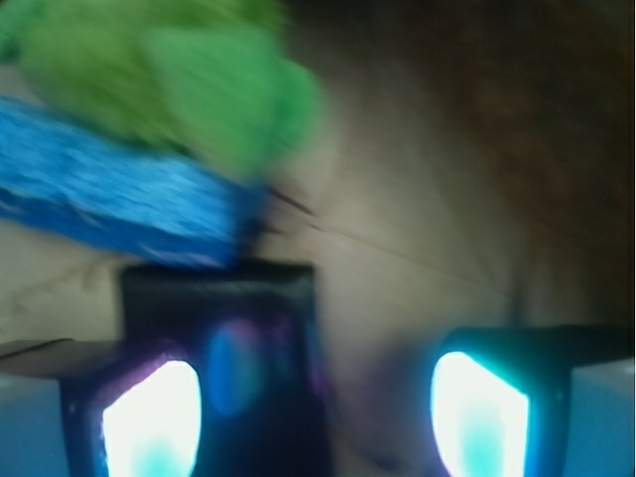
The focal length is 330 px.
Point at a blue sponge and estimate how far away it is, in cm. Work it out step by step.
Pixel: (120, 199)
Edges: (97, 247), (131, 151)
Apparent size = √((131 - 97)² + (247 - 151)²) = 102 px
Actual size ≈ 1.8 cm
Depth = focal length · actual size / apparent size = 330 · 1.8 / 102 = 5.8 cm
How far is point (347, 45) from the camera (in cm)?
9.4
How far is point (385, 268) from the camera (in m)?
0.092
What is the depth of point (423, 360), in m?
0.092
